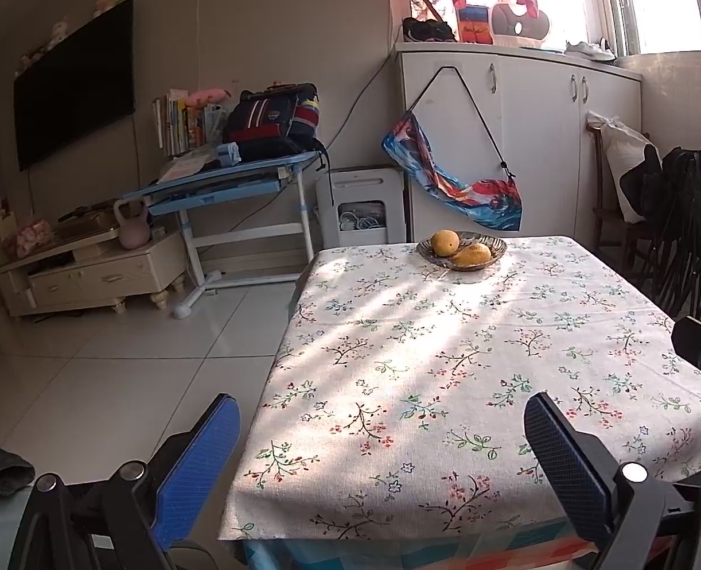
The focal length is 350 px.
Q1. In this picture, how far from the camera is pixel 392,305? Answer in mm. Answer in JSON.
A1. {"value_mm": 458}

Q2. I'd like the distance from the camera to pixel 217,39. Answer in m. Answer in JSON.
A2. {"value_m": 1.324}

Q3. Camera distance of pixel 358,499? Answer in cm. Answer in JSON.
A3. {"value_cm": 21.2}

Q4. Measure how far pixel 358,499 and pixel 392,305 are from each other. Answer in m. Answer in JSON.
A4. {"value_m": 0.279}

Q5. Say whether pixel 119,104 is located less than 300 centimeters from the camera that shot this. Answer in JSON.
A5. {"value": true}

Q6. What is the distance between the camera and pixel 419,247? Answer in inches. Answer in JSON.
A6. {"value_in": 23.7}

